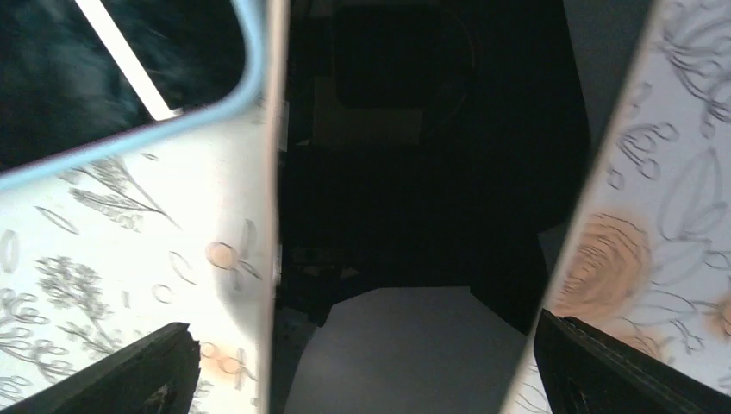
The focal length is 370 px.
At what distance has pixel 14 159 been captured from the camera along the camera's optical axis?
0.263ft

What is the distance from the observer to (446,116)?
0.091 metres

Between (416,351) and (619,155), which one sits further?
(416,351)

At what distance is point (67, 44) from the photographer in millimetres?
72

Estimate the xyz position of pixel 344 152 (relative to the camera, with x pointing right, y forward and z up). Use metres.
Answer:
(-0.006, 0.094, 0.015)

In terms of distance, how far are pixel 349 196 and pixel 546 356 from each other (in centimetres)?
6.8

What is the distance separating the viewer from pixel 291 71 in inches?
3.37

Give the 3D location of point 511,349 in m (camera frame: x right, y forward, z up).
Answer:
(0.046, 0.117, -0.044)

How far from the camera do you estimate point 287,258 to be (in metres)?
0.105

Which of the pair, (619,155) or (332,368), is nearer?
(619,155)

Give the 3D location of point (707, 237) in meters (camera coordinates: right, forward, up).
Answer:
(0.095, 0.103, -0.008)

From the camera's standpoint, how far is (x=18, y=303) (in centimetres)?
10.7

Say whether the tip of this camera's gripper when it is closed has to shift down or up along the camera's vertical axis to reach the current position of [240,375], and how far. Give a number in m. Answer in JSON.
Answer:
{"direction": "down", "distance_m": 0.020}

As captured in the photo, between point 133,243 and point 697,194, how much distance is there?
0.502 ft

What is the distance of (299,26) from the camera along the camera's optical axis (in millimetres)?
82

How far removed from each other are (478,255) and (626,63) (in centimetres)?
5.9

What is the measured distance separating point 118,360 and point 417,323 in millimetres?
77

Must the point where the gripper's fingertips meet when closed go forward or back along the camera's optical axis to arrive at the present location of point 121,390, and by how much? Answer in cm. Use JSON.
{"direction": "back", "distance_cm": 2.7}

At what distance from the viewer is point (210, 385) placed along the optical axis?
0.396 feet

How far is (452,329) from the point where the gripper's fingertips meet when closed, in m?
0.031

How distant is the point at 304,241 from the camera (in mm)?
103

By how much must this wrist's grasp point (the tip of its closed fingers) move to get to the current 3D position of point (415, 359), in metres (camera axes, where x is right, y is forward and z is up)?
(0.014, 0.023, -0.014)

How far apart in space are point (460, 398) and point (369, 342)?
3.9 centimetres

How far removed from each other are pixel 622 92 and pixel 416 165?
0.052 meters
